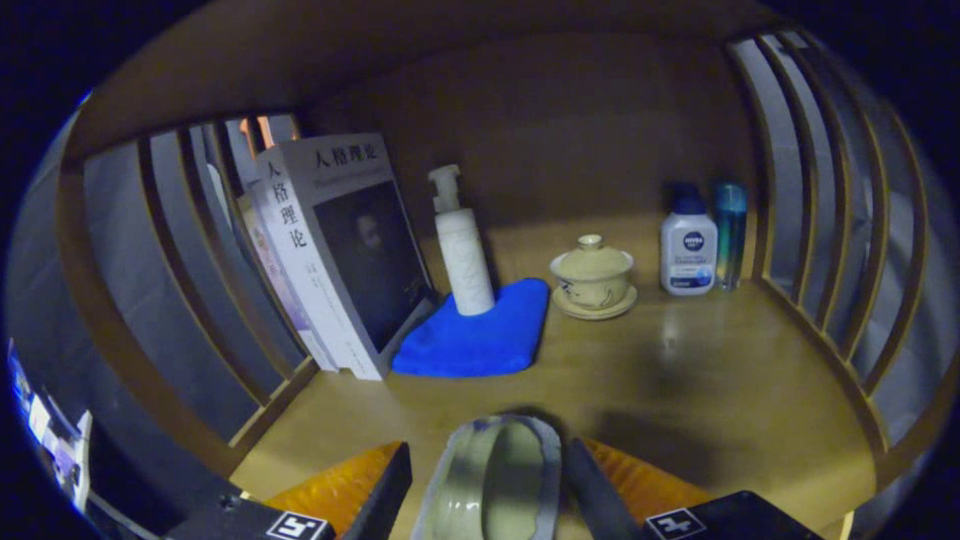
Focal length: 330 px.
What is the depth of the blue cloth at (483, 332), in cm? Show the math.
Actual span ~ 14.2 cm
Opposite edges: (398, 350), (543, 321)
Span in the image = sqrt((543 - 398)**2 + (350 - 321)**2) = 148 px
Depth = focal length * actual span / span in the image = 330 * 14.2 / 148 = 31.7 cm
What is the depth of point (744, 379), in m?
0.195
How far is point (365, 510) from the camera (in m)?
0.083
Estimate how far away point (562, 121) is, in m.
0.267
